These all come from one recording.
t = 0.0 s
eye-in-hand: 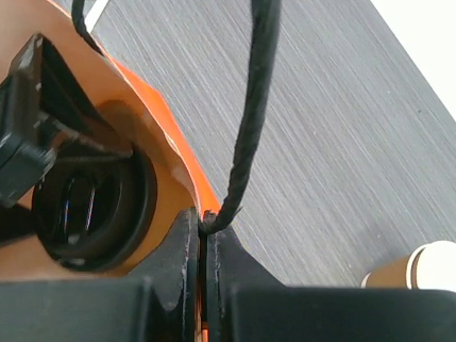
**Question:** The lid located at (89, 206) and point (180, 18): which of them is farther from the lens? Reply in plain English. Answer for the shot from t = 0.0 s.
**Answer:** Of the lid located at (89, 206) and point (180, 18), the one with the larger depth is point (180, 18).

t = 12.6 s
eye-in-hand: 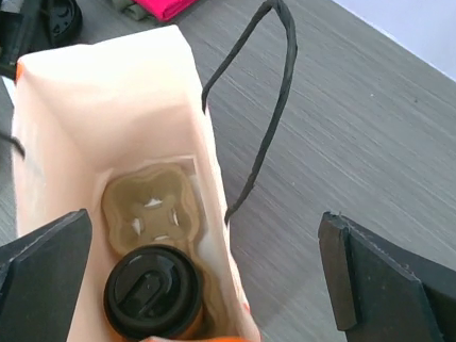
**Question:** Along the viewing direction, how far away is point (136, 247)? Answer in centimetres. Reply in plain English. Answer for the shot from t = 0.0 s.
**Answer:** Point (136, 247) sits 24.0 cm from the camera.

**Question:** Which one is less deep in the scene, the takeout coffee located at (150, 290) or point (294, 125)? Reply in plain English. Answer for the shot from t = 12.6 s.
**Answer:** The nearer to the camera, of the takeout coffee located at (150, 290) and point (294, 125), is the takeout coffee located at (150, 290).

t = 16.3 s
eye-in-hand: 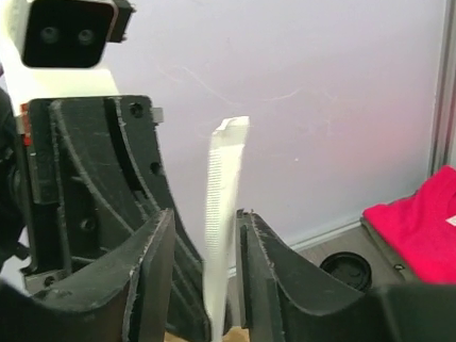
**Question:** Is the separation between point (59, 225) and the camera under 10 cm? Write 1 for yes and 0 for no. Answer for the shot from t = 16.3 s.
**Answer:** 0

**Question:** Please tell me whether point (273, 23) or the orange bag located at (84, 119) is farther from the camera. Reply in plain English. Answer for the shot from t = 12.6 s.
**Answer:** Out of point (273, 23) and the orange bag located at (84, 119), the one further from the camera is point (273, 23).

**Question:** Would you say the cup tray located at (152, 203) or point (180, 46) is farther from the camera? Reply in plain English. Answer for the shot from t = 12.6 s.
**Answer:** Between the cup tray located at (152, 203) and point (180, 46), the object deeper in the scene is the cup tray located at (152, 203).

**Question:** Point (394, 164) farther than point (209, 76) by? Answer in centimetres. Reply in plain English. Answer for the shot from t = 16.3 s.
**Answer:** The distance from the camera to point (394, 164) minus the distance to point (209, 76) comes out to 20.4 cm.

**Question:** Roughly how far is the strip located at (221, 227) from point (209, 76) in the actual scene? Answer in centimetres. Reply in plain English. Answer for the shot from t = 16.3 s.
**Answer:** Taking depth into account, the strip located at (221, 227) and point (209, 76) are 53.2 cm apart.

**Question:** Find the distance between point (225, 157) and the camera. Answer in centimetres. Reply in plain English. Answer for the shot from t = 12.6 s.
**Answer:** Seen from the camera, point (225, 157) lies at a depth of 53.3 cm.

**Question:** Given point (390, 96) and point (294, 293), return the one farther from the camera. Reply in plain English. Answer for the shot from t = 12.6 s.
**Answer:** Looking at point (390, 96) and point (294, 293), the one further back is point (390, 96).

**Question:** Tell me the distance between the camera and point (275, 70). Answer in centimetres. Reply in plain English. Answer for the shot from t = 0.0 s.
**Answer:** Point (275, 70) lies at roughly 56.9 cm from the camera.

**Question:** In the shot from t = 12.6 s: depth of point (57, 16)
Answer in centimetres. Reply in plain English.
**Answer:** The camera's distance to point (57, 16) comes out to 60.1 cm.

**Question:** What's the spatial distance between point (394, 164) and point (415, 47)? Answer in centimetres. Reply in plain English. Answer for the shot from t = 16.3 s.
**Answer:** The Euclidean distance from point (394, 164) to point (415, 47) measures 23.9 cm.

